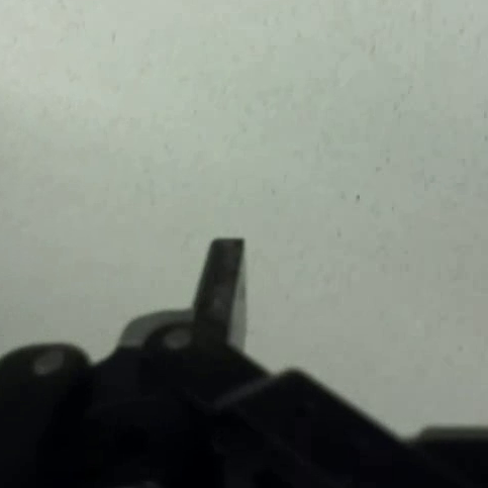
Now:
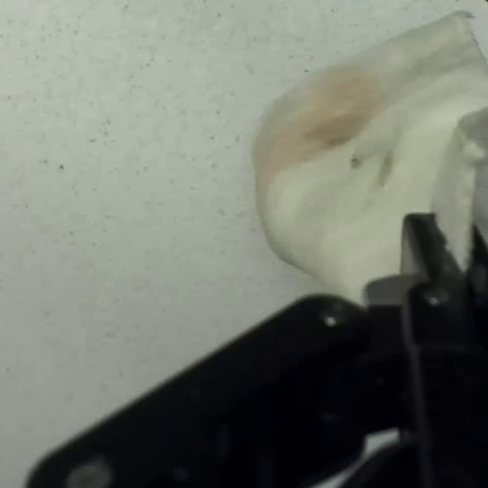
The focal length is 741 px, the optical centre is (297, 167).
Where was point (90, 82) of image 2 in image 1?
[363, 115]
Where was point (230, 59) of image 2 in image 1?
[486, 59]
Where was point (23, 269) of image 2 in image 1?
[352, 279]
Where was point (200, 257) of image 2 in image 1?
out of view
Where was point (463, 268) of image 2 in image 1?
on the gripper
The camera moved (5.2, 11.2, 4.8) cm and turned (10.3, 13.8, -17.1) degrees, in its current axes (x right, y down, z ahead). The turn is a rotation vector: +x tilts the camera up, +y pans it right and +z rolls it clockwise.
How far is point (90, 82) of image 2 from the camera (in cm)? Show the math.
Same point in image 1: (363, 115)
Lens distortion: small
Corrected for the turn = (363, 115) rotated by (-10.3, -13.8, 17.1) degrees = (178, 243)
Shift in y = 243 - 82 = 161 px
Pixels from centre = 243 - 167 = 76 px
Depth = (focal length · move down - pixels from centre · move ahead) / shift = (741 · 11.2 - 76 · 4.8) / 161 = (8299.2 - 364.8) / 161 = 7934.4 / 161 = 49.3 cm
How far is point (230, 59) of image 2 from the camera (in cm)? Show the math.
Same point in image 1: (486, 59)
Lens distortion: small
Corrected for the turn = (486, 59) rotated by (-10.3, -13.8, 17.1) degrees = (308, 225)
Shift in y = 225 - 59 = 166 px
Pixels from centre = 225 - 167 = 58 px
Depth = (focal length · move down - pixels from centre · move ahead) / shift = (741 · 11.2 - 58 · 4.8) / 166 = (8299.2 - 278.4) / 166 = 8020.8 / 166 = 48.3 cm
